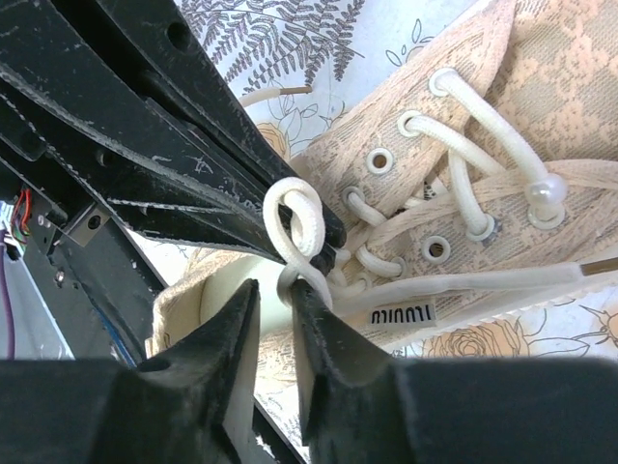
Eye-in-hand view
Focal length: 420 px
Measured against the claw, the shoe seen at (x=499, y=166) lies right.
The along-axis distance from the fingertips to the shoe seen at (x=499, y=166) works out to 1 centimeter.
